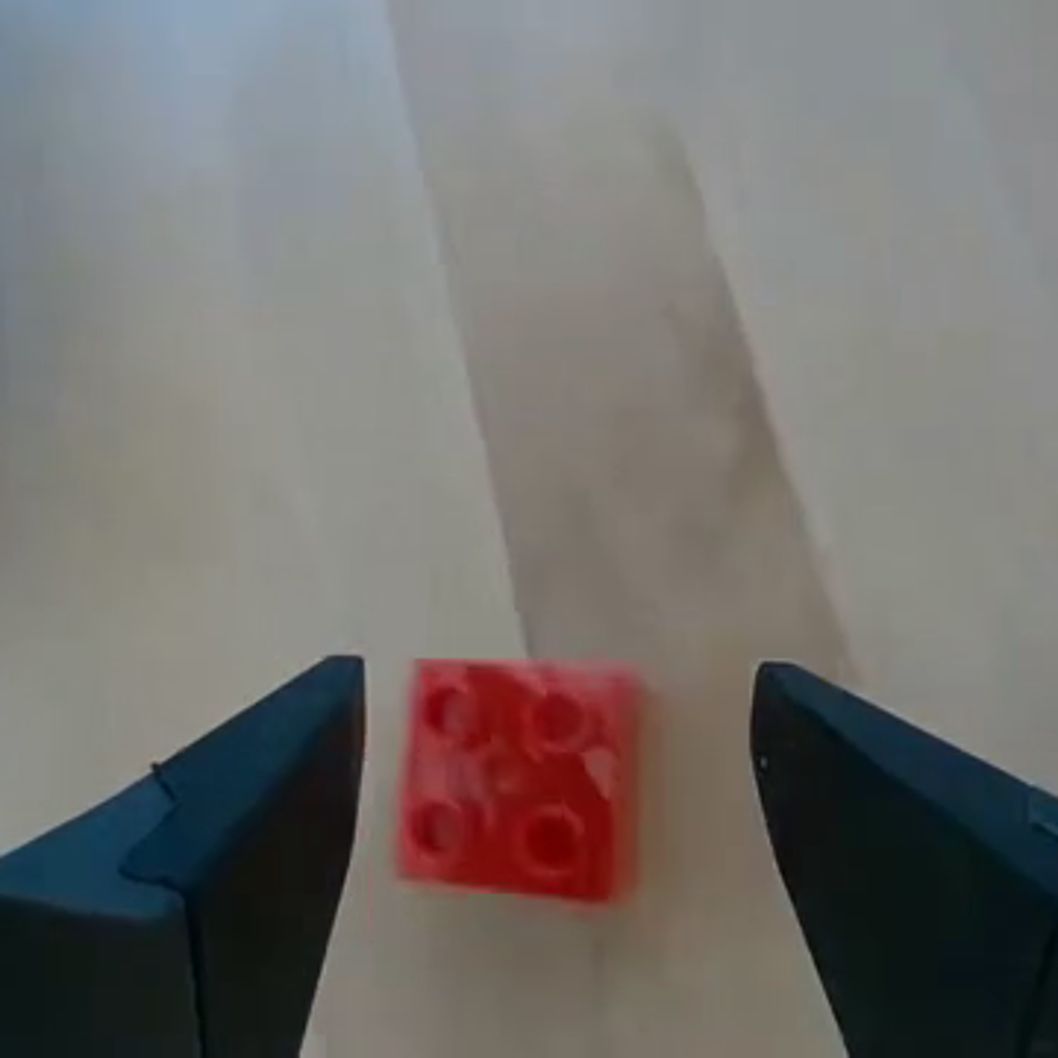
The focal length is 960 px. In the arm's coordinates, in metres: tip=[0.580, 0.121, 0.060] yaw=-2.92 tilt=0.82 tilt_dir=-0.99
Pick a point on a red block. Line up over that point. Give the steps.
Red block: at (521, 724)
Going straight down, the gripper lands at: (630, 753)
Offset right in the image ~ -0.015 m
Offset up in the image ~ 0.004 m
Image right, in the arm's axes = (cos(yaw), sin(yaw)) = (cos(-2.92), sin(-2.92)) = (-0.976, -0.220)
Image up, in the arm's axes = (-sin(yaw), cos(yaw)) = (0.220, -0.976)
Move = offset right * image right + offset up * image up = -0.015 * (-0.976, -0.220) + 0.004 * (0.220, -0.976) = (0.016, -0.001) m
New position = tip + move = (0.580, 0.121) + (0.016, -0.001) = (0.596, 0.120) m
Distance to move = sqrt(0.016**2 + (-0.001)**2) = 0.016 m
Lined up before moving (within 0.02 m)? 0.016 < 0.02, so yes
